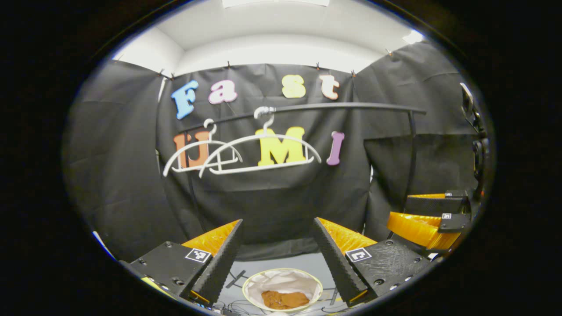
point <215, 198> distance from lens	88.0 centimetres
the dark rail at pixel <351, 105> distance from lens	30.7 centimetres
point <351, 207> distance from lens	102.5 centimetres
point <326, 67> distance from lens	93.6 centimetres
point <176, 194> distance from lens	84.1 centimetres
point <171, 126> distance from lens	79.5 centimetres
